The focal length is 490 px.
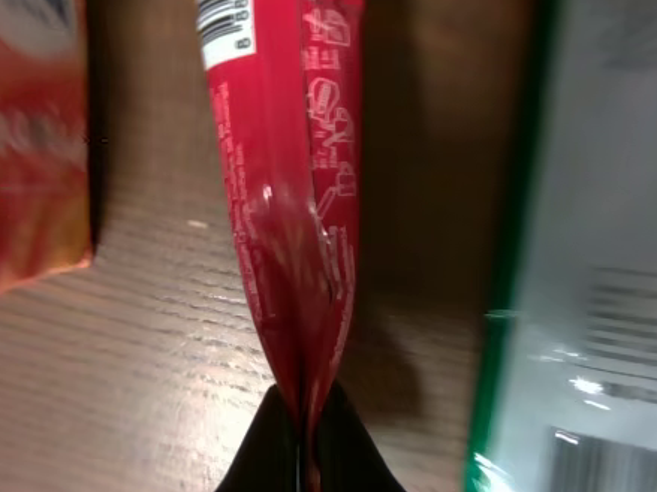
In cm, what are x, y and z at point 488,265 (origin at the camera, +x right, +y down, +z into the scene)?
(3.8, 0.5, 12.0)

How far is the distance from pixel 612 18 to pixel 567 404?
0.083 m

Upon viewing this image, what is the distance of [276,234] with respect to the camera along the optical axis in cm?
8.9

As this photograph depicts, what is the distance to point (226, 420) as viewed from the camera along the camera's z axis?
130 millimetres

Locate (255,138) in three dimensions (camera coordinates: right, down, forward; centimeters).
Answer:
(-1.3, -2.0, 8.8)

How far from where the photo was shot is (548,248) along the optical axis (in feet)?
0.368

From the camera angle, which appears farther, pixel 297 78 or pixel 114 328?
pixel 114 328

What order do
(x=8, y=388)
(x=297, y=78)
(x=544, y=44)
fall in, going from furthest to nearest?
(x=8, y=388) > (x=544, y=44) > (x=297, y=78)

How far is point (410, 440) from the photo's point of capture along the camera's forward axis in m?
0.125

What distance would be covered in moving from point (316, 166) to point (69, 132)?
0.210 ft

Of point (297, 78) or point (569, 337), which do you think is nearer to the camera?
point (297, 78)

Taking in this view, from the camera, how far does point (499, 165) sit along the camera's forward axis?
0.117 meters

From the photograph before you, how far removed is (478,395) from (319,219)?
6.7cm

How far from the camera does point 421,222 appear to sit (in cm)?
12.0

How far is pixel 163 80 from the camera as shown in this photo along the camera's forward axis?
0.120 meters

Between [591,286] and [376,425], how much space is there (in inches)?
2.40

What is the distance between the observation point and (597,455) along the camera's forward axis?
112 mm

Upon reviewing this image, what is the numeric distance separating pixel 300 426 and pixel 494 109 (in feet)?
0.273

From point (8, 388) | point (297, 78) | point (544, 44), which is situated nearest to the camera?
point (297, 78)

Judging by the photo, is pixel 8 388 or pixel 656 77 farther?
pixel 8 388

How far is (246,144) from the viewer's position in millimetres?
88

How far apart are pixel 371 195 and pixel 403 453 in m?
0.067

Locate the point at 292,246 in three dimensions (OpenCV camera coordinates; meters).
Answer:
(-0.007, 0.000, 0.089)
